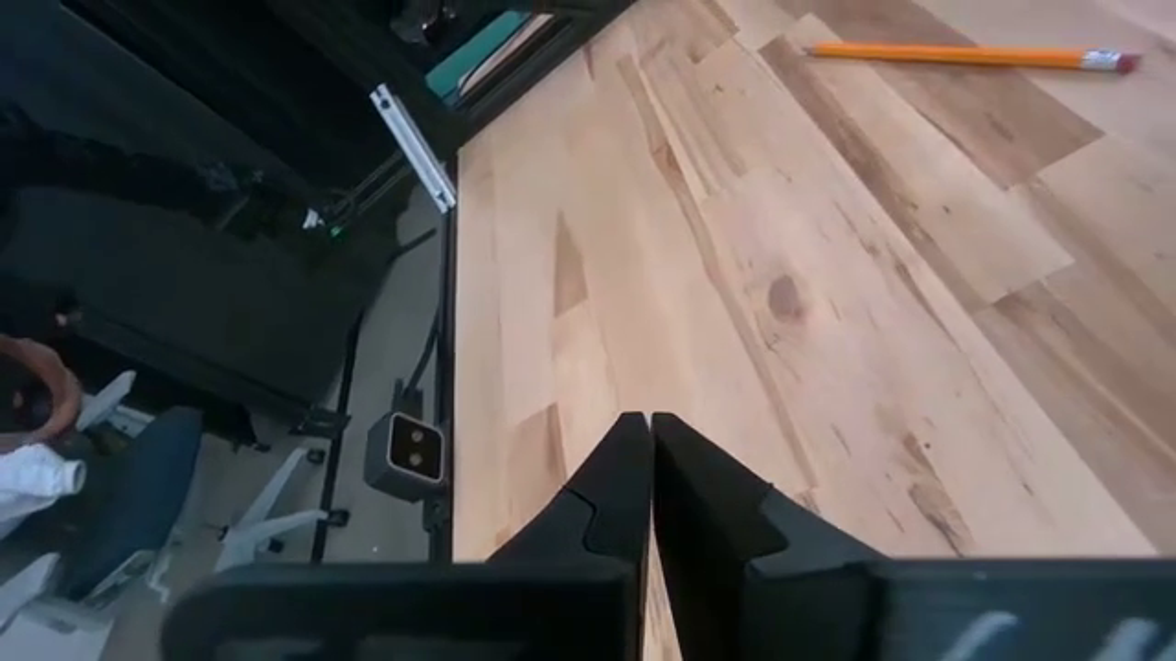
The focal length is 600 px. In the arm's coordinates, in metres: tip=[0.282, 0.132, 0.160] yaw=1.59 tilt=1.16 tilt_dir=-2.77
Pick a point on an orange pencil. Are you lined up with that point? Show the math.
Orange pencil: pixel (1062, 57)
Where the gripper would land if it went straight down: (928, 618)
Offset right in the image: about 0.139 m
Offset up in the image: about 0.227 m
Image right, in the arm's axes = (cos(yaw), sin(yaw)) = (cos(1.59), sin(1.59)) = (-0.019, 1.000)
Image up, in the arm's axes = (-sin(yaw), cos(yaw)) = (-1.000, -0.019)
Move = offset right * image right + offset up * image up = 0.139 * (-0.019, 1.000) + 0.227 * (-1.000, -0.019) = (-0.230, 0.135) m
Goal = tip + move = (0.282, 0.132) + (-0.230, 0.135) = (0.052, 0.267) m
Length of the move = sqrt((-0.230)^2 + 0.135^2) = 0.267 m
Lined up (within 0.02 m)? 0.267 >= 0.02, so no
